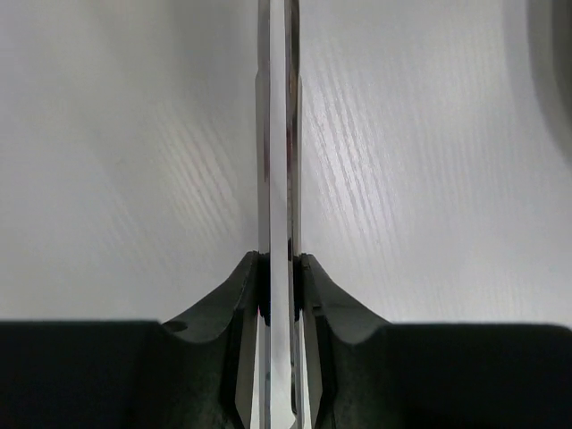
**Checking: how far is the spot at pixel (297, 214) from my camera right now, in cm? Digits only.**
17.1

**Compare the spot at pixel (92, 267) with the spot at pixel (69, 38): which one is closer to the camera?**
spot at pixel (69, 38)

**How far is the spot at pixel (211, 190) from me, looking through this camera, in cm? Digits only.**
16.5

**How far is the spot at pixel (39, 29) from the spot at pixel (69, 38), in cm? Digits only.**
1.1

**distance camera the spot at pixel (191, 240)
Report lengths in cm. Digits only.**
17.4

